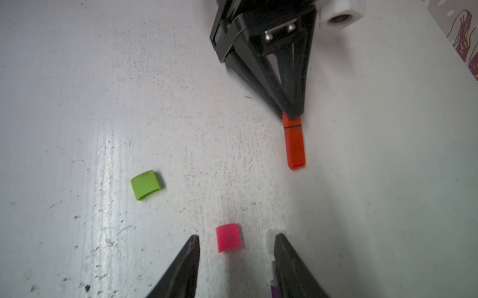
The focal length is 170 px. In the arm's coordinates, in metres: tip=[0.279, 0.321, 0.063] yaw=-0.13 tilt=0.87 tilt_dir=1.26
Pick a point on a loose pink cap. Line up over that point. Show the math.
Loose pink cap: pixel (229, 237)
Where the gripper would land: (227, 236)
Error right in the image ≈ 0.001 m
Error up in the image ≈ 0.000 m
Image right, in the arm's axes = (cos(yaw), sin(yaw)) = (cos(-0.13), sin(-0.13)) = (0.992, -0.130)
Image up, in the arm's axes = (-sin(yaw), cos(yaw)) = (0.130, 0.992)
Move = error right × image right + error up × image up = 0.001 × (0.992, -0.130) + 0.000 × (0.130, 0.992) = (0.001, 0.000) m
Target = tip + move = (0.279, 0.321) + (0.001, 0.000) = (0.280, 0.321) m
Distance to move = √(0.001² + 0.000²) = 0.001 m
Already lined up (within 0.02 m)? 0.001 < 0.02, so yes
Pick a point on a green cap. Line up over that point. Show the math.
Green cap: pixel (146, 184)
Where the gripper would land: (227, 236)
Error right in the image ≈ -0.066 m
Error up in the image ≈ 0.036 m
Image right, in the arm's axes = (cos(yaw), sin(yaw)) = (cos(-0.13), sin(-0.13)) = (0.992, -0.130)
Image up, in the arm's axes = (-sin(yaw), cos(yaw)) = (0.130, 0.992)
Move = error right × image right + error up × image up = -0.066 × (0.992, -0.130) + 0.036 × (0.130, 0.992) = (-0.061, 0.044) m
Target = tip + move = (0.279, 0.321) + (-0.061, 0.044) = (0.218, 0.365) m
Distance to move = √((-0.061)² + 0.044²) = 0.075 m
Already lined up (within 0.02 m)? 0.075 ≥ 0.02, so no
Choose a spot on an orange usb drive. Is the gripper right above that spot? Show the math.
Orange usb drive: pixel (294, 144)
Where the gripper would land: (227, 236)
Error right in the image ≈ 0.064 m
Error up in the image ≈ 0.077 m
Image right, in the arm's axes = (cos(yaw), sin(yaw)) = (cos(-0.13), sin(-0.13)) = (0.992, -0.130)
Image up, in the arm's axes = (-sin(yaw), cos(yaw)) = (0.130, 0.992)
Move = error right × image right + error up × image up = 0.064 × (0.992, -0.130) + 0.077 × (0.130, 0.992) = (0.073, 0.068) m
Target = tip + move = (0.279, 0.321) + (0.073, 0.068) = (0.352, 0.389) m
Distance to move = √(0.073² + 0.068²) = 0.100 m
Lined up (within 0.02 m)? 0.100 ≥ 0.02, so no
